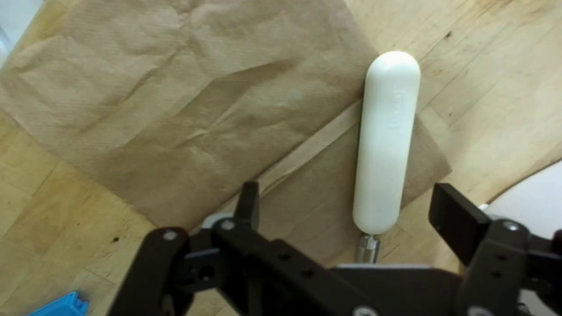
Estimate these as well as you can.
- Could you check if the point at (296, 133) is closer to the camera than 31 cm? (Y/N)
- Y
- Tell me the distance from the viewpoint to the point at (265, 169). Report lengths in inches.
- Estimated at 7.7 in.
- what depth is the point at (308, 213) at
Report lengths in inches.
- It's roughly 8.3 in from the lens.
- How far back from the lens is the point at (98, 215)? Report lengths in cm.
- The depth is 19.5 cm.
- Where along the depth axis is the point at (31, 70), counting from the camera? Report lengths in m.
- Maybe 0.156 m.
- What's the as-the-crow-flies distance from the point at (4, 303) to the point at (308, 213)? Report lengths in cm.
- That's roughly 20.6 cm.
